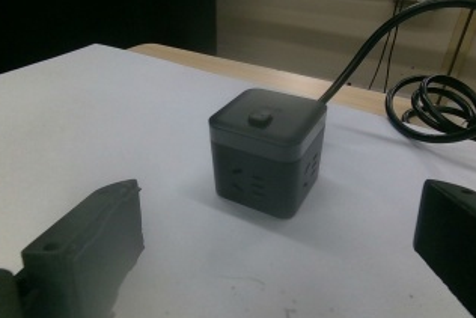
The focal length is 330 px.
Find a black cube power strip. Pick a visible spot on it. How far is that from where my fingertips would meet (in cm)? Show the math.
Where the fingertips would meet: pixel (273, 193), depth ≈ 11.2 cm
Black cube power strip: pixel (267, 127), depth ≈ 18.4 cm
Forward = object depth - fingertip depth = 18.4 - 11.2 = 7.2 cm
Right of the fingertips ≈ 0.2 cm
Down from the fingertips ≈ -3.3 cm
Total distance = √(forward² + right² + down²) = √(7.2² + 0.2² + (-3.3)²) = 7.9 cm
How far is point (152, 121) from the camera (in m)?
0.312
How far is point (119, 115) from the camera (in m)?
0.322
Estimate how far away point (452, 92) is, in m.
0.332
